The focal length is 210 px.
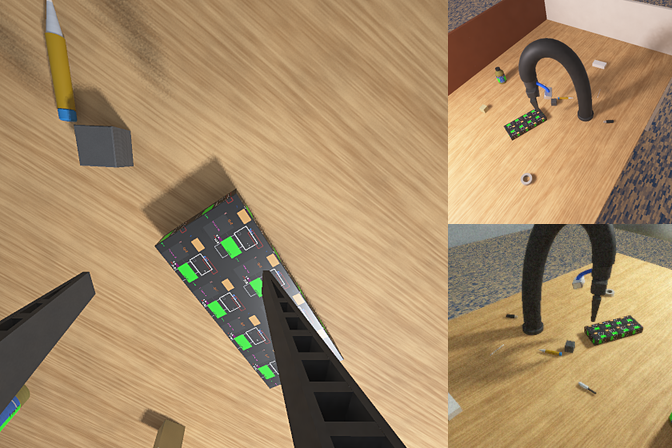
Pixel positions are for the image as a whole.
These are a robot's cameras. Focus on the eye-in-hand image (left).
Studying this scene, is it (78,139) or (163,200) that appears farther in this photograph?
(163,200)

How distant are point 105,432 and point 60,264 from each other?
30.8 cm

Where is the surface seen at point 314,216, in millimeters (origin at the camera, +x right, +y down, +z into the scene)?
(92, -8, 210)

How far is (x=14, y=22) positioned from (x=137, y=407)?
1.553 ft

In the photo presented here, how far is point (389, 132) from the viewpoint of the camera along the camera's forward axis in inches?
7.21

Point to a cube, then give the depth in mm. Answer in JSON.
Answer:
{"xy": [103, 145], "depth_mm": 169}

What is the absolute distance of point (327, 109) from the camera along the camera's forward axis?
0.180 m

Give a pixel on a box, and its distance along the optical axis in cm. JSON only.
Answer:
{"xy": [234, 277], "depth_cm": 20.3}

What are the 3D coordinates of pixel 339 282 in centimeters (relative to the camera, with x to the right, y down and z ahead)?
(12.9, 6.5, 23.1)

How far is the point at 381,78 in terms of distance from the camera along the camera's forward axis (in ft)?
0.562

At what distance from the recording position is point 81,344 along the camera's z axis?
11.06 inches

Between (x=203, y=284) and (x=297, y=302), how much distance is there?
9.6 centimetres

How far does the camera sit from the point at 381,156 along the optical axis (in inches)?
7.45

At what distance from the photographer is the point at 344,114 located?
18.1 centimetres

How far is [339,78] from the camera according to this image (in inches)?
6.81

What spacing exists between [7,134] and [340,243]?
352 mm

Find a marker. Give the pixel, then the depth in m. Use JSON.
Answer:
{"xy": [59, 66], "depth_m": 0.171}

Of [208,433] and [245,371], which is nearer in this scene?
[245,371]

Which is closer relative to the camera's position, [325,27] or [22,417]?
[325,27]

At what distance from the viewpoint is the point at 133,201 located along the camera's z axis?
21.5cm
